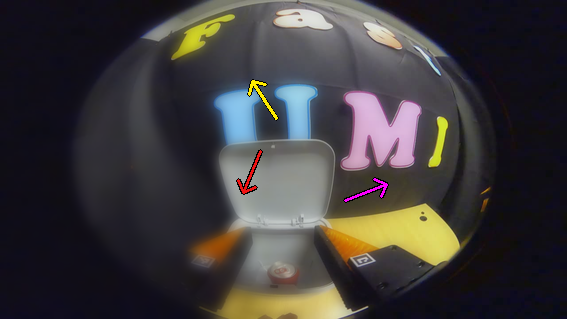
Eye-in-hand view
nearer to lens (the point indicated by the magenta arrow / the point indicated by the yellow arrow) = point indicated by the yellow arrow
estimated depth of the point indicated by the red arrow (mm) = 255
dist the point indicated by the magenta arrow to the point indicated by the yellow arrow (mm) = 679
